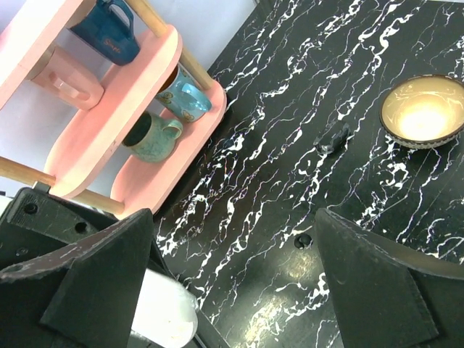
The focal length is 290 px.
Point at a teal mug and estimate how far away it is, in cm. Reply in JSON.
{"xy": [152, 138], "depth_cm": 58.6}
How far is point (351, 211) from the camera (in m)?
0.442
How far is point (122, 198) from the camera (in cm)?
67.2
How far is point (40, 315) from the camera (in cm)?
6.5
